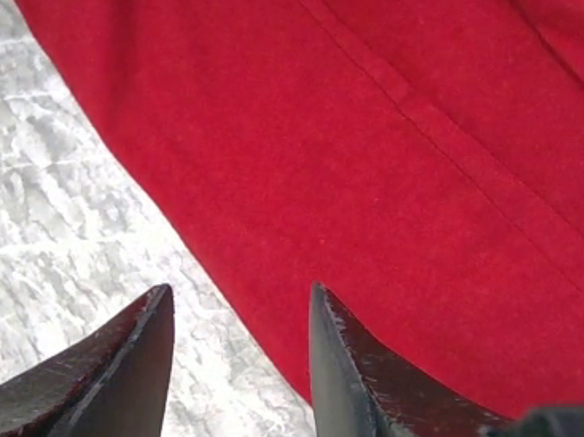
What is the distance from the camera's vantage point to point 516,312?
241mm

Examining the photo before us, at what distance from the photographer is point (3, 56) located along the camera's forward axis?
1.020ft

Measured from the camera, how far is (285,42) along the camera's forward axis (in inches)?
10.59

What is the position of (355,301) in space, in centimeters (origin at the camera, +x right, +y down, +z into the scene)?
(2.6, 3.4, 25.5)

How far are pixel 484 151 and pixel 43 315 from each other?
216 mm

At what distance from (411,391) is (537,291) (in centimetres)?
17.1

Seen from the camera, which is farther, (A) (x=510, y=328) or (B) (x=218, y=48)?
(B) (x=218, y=48)

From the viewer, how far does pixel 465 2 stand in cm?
25.3

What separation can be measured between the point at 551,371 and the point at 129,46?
22.4cm

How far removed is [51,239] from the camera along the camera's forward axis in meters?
0.30

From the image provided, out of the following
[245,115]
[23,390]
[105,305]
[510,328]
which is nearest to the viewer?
[23,390]

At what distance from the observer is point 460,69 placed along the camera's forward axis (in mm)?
252

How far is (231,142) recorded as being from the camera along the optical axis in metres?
0.27

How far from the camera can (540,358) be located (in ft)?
0.78

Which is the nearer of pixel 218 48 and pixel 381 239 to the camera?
pixel 381 239

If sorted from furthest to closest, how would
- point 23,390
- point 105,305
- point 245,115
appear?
point 105,305, point 245,115, point 23,390

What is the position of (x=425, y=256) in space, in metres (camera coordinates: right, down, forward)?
(0.053, 0.015, 0.251)

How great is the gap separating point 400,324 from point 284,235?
60 millimetres

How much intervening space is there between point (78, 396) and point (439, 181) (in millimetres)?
193

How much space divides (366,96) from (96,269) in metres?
0.15

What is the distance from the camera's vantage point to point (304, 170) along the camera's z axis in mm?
264

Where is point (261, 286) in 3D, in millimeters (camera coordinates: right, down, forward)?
(-13, 29, 267)

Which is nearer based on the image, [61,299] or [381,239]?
[381,239]
